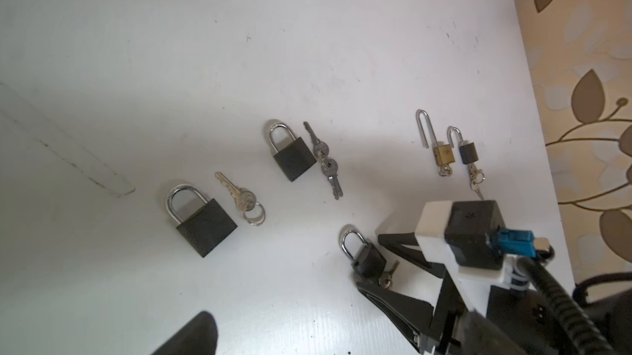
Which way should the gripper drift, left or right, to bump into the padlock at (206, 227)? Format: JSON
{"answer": "left"}
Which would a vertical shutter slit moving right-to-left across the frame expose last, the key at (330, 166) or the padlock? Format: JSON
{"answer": "the padlock"}
